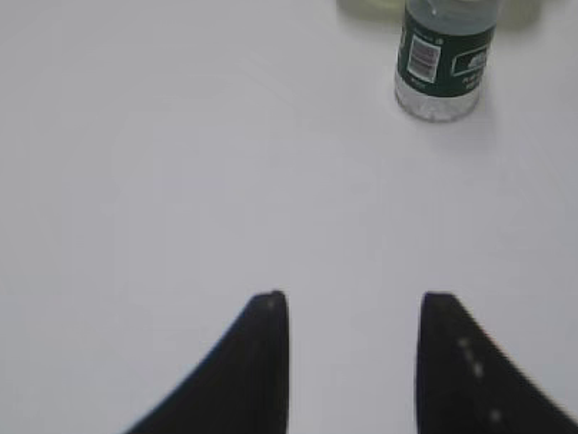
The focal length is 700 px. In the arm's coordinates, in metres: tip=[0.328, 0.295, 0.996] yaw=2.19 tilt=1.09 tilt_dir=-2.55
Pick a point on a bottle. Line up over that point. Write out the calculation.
Bottle: at (451, 25)
Where the gripper would land: below the image
Offset right in the image ≈ 0.070 m
Offset up in the image ≈ 0.278 m
Image right, in the arm's axes = (cos(yaw), sin(yaw)) = (cos(2.19), sin(2.19)) = (-0.580, 0.814)
Image up, in the arm's axes = (-sin(yaw), cos(yaw)) = (-0.814, -0.580)
Move = offset right × image right + offset up × image up = 0.070 × (-0.580, 0.814) + 0.278 × (-0.814, -0.580) = (-0.267, -0.104) m
Goal = tip + move = (0.328, 0.295) + (-0.267, -0.104) = (0.061, 0.191) m
Length of the move = √((-0.267)² + (-0.104)²) = 0.287 m
Lined up already (within 0.02 m)? 0.287 ≥ 0.02, so no
